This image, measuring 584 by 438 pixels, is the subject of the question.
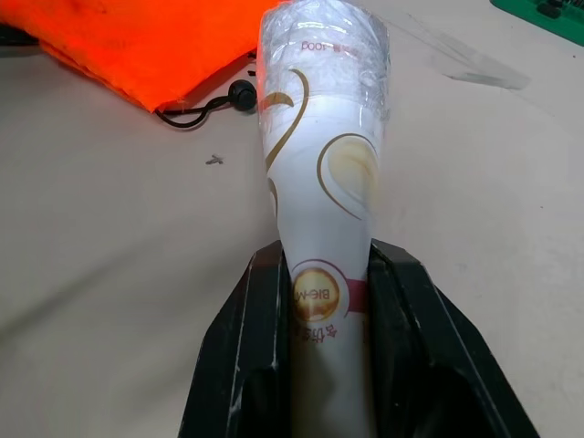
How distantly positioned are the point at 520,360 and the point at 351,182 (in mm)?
121

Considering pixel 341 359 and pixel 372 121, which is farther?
pixel 372 121

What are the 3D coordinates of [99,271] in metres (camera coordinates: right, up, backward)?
(-0.076, -0.021, -0.144)

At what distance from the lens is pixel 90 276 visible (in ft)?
0.47

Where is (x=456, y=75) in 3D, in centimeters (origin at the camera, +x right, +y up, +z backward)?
(12.7, 10.7, -26.7)

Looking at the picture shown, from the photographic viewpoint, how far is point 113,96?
203 millimetres

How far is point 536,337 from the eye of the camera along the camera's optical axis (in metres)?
0.15

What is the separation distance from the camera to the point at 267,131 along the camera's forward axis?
3.81 inches

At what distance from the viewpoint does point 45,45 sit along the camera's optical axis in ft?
0.67

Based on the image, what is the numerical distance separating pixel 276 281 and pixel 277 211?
0.02 metres

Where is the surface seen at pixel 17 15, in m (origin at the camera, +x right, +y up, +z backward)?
(-0.149, 0.113, -0.198)

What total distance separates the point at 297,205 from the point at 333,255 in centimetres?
1.4

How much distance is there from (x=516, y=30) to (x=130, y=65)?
1.081ft

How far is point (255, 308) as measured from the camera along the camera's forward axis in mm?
64

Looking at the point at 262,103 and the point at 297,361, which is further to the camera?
the point at 262,103

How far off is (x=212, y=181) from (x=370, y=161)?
10.7cm

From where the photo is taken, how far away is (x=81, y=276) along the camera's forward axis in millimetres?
142

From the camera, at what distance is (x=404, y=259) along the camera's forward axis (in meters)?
0.07

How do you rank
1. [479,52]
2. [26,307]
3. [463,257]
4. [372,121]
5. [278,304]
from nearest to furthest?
[278,304] → [372,121] → [26,307] → [463,257] → [479,52]

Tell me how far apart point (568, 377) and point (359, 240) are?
13.1cm

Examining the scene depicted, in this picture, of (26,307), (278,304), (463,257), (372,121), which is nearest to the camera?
(278,304)

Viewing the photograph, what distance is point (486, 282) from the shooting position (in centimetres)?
16.3

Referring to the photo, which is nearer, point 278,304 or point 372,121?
point 278,304
